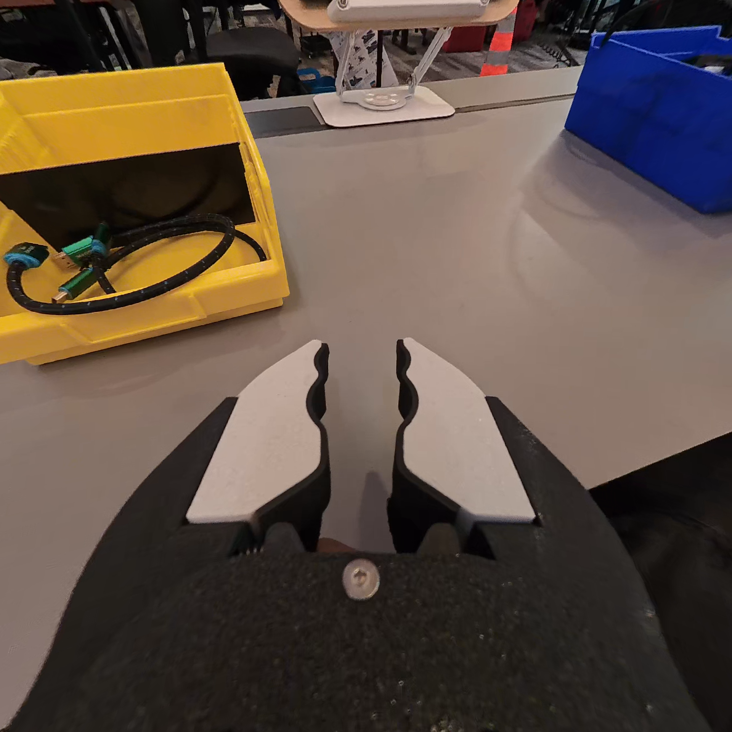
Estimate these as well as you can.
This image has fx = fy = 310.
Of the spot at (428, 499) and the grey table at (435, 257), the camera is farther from the grey table at (435, 257).
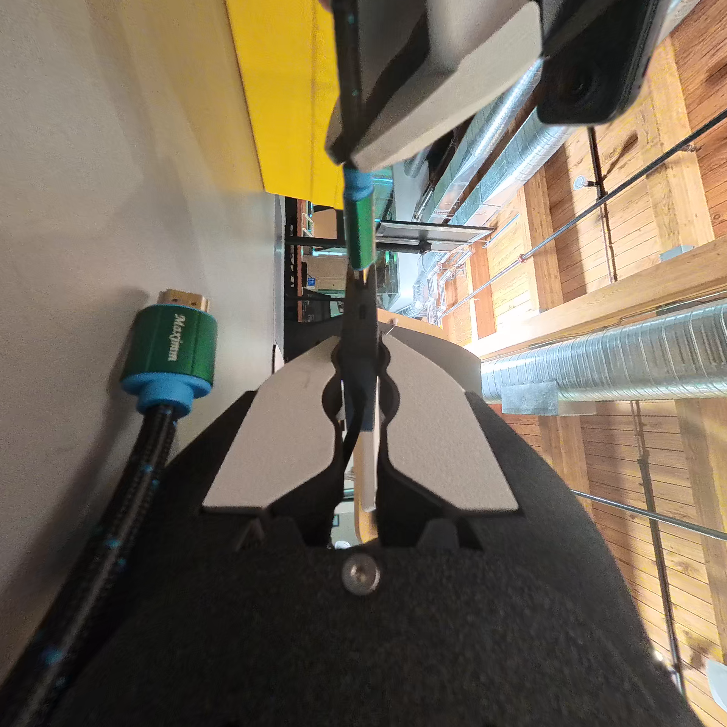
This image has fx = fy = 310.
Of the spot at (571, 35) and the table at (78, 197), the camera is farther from the spot at (571, 35).
